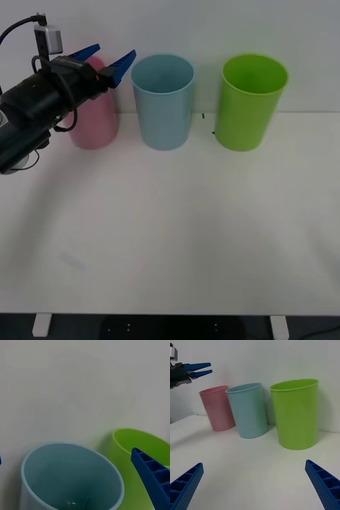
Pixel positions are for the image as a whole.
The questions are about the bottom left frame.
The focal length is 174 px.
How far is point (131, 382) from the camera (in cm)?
43.9
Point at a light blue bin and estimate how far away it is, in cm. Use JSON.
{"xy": [70, 492], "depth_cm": 38.4}
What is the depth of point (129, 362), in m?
0.402
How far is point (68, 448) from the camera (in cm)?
35.5
